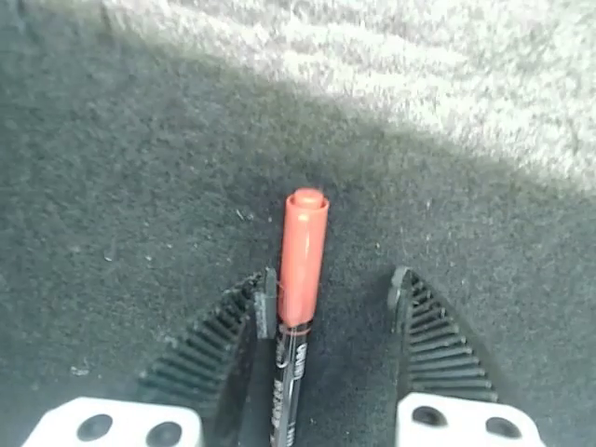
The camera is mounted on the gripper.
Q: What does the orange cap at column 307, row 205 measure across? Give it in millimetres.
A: ~12 millimetres
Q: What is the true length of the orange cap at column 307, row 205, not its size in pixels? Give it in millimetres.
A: ~42 millimetres
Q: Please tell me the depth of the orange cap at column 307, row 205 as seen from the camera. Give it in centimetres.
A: ~12.1 centimetres
